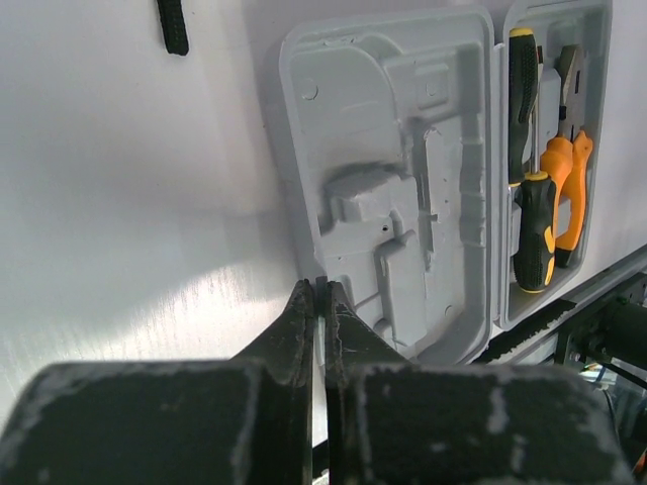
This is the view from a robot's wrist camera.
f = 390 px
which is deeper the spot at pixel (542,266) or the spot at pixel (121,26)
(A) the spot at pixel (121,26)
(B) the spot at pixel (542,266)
(B)
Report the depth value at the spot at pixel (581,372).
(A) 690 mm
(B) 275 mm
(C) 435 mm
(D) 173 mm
(C)
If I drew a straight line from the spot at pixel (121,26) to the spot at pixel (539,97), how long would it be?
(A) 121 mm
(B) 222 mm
(B)
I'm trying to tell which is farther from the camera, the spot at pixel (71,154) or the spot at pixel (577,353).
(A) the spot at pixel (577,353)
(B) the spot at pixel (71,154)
(A)
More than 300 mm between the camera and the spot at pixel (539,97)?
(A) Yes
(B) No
(B)
